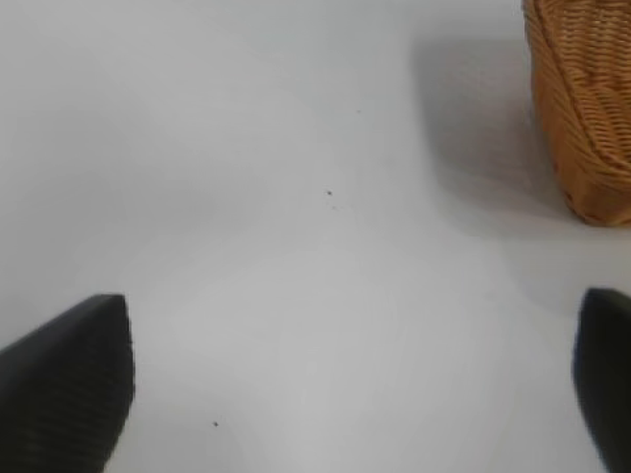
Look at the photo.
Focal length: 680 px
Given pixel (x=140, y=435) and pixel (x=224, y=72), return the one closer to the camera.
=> Pixel (x=140, y=435) is closer to the camera.
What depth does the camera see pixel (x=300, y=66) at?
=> Estimated at 53.0 centimetres.
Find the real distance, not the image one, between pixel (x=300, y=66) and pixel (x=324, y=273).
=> It's about 19.2 centimetres.
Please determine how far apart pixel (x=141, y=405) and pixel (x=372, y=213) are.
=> Best guess: 18.3 centimetres.
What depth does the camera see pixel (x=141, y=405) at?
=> 37.0 centimetres.
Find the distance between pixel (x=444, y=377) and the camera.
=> 38.5 centimetres.
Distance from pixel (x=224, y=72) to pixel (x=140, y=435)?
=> They're about 27.8 centimetres apart.
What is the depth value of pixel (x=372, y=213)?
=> Roughly 45.0 centimetres.
